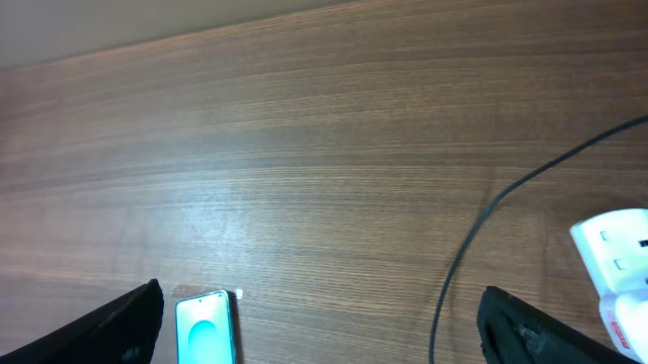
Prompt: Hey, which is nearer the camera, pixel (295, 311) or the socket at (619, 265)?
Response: The socket at (619, 265) sits closer.

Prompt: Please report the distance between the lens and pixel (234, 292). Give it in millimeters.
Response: The depth is 355 mm.

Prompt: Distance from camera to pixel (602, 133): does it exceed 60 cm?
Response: no

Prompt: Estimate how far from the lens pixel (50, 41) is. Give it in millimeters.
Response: Somewhere near 550 mm.

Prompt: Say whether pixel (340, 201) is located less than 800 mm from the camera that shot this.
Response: yes

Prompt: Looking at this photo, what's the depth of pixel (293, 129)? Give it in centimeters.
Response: It's about 39.5 cm away.

